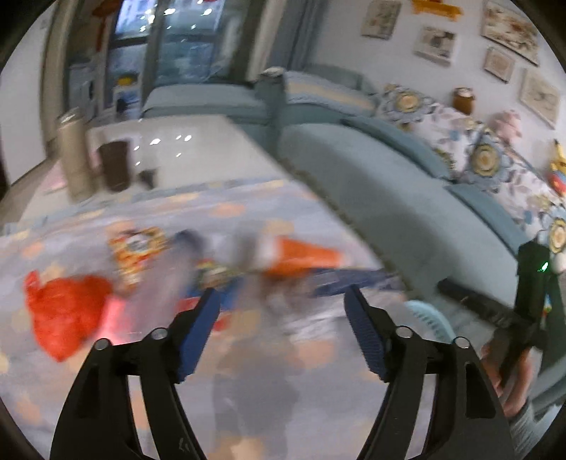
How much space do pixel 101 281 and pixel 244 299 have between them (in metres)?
0.186

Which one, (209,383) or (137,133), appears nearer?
(209,383)

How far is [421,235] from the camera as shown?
532 mm

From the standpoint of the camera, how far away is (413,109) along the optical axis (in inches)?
35.76

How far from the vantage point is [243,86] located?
4.953ft

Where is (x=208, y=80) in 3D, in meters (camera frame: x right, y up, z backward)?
(-0.792, 1.634, -1.785)

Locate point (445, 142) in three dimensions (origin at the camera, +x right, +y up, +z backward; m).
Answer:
(0.826, 0.471, -0.805)

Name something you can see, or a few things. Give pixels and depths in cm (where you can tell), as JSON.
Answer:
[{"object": "orange packet", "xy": [301, 253], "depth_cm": 24.3}, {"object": "patterned cloth", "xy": [247, 371], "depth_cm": 18.8}, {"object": "tall grey cylinder", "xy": [72, 155]}, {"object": "teal sofa", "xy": [371, 184], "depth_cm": 65.6}, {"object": "dark brown bin", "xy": [115, 164], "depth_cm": 30.4}, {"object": "red plastic bag", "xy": [63, 311]}]

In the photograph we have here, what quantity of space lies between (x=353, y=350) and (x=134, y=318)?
247mm

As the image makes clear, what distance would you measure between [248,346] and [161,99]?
1267 mm

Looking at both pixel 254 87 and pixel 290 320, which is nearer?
pixel 290 320

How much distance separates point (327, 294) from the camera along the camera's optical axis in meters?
0.208

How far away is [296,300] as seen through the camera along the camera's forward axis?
0.776 ft

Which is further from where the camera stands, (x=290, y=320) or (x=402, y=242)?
(x=402, y=242)

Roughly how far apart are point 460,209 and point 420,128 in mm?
558

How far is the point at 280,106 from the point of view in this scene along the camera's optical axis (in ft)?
3.192

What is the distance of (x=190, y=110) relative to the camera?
86.5 cm

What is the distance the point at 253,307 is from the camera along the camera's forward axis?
0.810 ft
